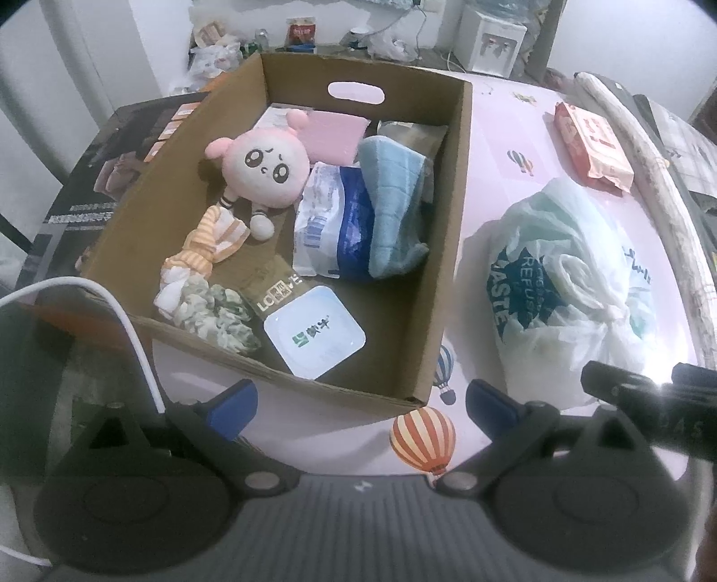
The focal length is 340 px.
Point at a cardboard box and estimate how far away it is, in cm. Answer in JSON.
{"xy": [448, 233], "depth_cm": 22.9}
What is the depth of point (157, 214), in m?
0.283
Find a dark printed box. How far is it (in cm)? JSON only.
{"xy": [103, 170], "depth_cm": 47.7}
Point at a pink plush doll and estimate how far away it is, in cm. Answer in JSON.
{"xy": [266, 167], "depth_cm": 30.8}
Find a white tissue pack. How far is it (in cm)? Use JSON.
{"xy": [313, 335], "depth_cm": 25.3}
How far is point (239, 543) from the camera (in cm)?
4.1
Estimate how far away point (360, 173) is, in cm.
32.8
